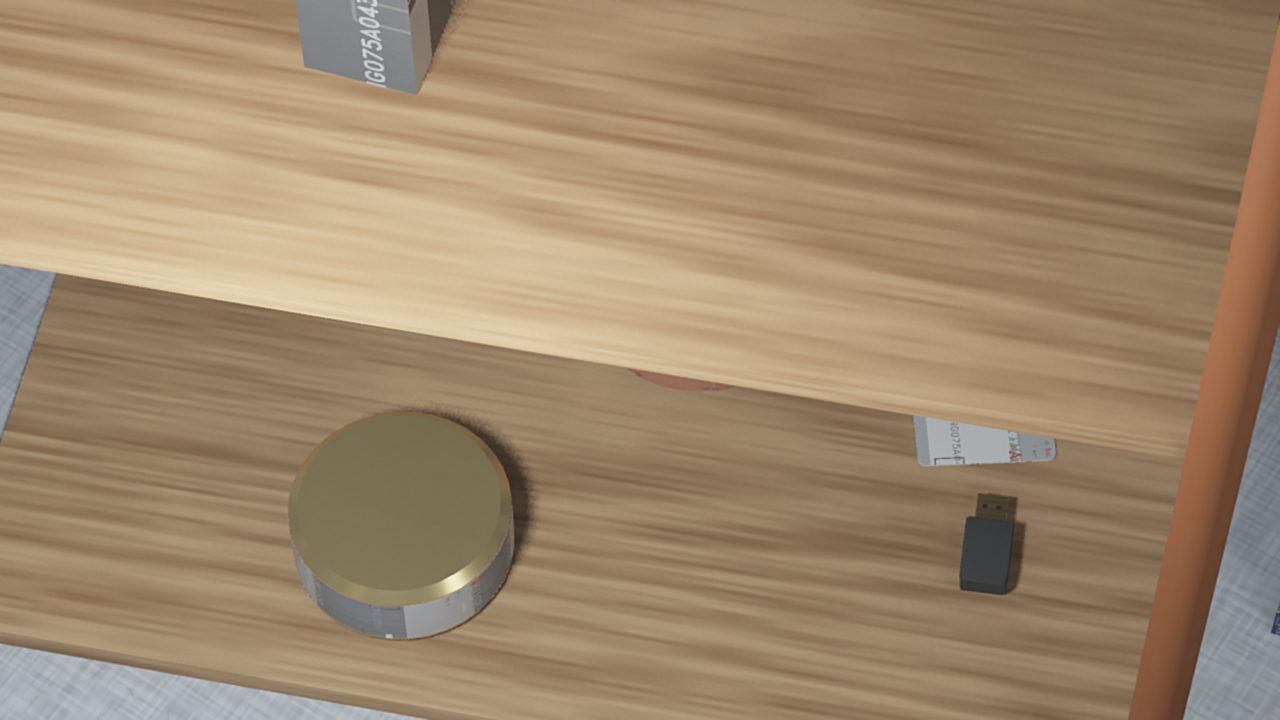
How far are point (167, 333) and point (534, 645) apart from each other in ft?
0.674

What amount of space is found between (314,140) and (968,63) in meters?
0.216

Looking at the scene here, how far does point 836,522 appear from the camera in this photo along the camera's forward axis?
1.498 metres

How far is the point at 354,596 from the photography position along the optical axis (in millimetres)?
1446

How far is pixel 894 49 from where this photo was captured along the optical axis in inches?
50.29

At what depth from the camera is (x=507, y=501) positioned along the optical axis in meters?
1.467

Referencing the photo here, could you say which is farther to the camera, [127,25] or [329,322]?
[329,322]

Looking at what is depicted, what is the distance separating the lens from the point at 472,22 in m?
1.285

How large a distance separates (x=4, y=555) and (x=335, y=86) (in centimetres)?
31.3

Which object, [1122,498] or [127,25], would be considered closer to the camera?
[127,25]

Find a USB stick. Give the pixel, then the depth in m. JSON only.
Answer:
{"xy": [987, 547], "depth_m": 1.482}

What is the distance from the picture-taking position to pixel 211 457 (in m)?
1.516

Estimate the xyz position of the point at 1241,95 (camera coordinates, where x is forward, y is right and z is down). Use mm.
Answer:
(1266, 197, -87)

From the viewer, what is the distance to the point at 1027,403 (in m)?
1.204

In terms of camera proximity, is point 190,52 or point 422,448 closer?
point 190,52

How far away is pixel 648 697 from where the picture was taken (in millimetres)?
1458

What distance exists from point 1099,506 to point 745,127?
310 millimetres

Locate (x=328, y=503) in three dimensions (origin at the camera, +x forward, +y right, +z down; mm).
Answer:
(1464, -118, 54)
